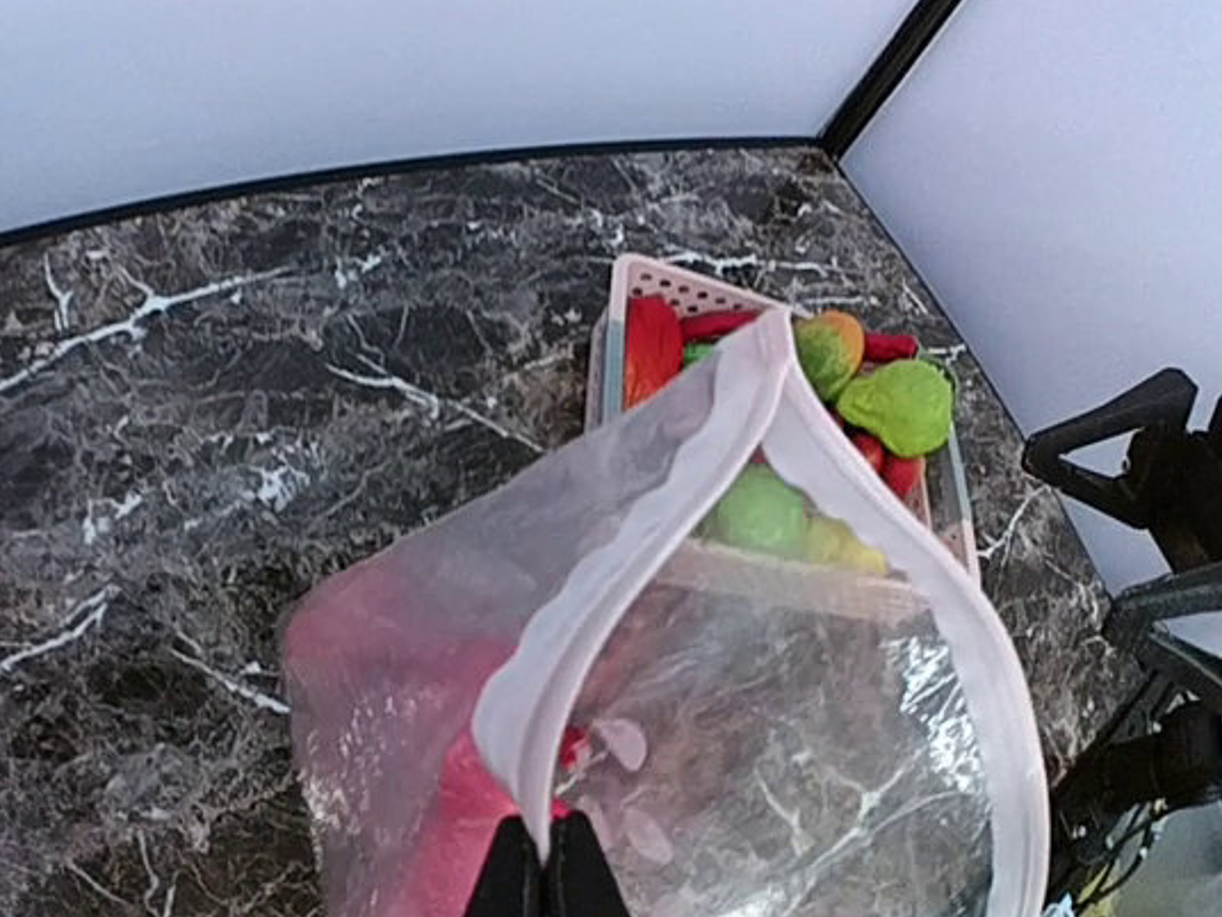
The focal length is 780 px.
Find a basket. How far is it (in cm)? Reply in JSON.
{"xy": [940, 500], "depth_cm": 53.5}
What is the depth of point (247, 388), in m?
0.48
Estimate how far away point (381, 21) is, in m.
0.51
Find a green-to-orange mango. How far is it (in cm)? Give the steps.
Pixel: (828, 341)
Edge pixels: (820, 316), (845, 385)
Size in the image = √((845 − 820)² + (385 − 316)²) = 73 px
Real size ≈ 4.8 cm
Distance from the camera = focal length × real size / size in the image = 780 × 4.8 / 73 = 51.3 cm
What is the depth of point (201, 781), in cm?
36.4
